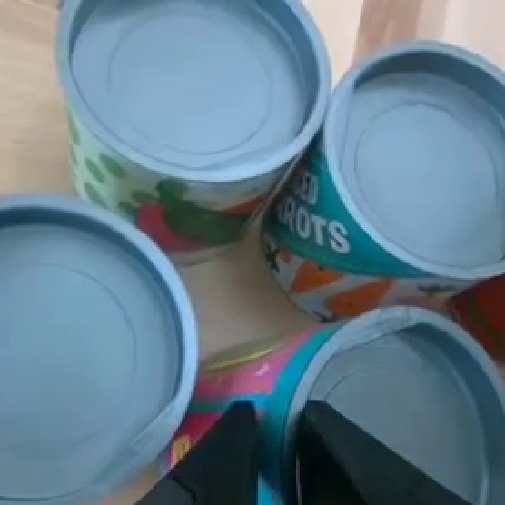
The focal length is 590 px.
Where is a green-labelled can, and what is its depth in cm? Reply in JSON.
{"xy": [188, 86], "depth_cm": 13.7}
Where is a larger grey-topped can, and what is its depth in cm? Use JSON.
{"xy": [22, 367], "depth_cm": 11.6}
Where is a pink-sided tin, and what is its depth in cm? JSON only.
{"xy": [405, 425], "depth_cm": 12.3}
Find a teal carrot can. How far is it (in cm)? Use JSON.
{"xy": [436, 166], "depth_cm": 14.7}
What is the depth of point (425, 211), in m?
0.144
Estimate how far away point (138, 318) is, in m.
0.123
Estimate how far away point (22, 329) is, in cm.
11.8
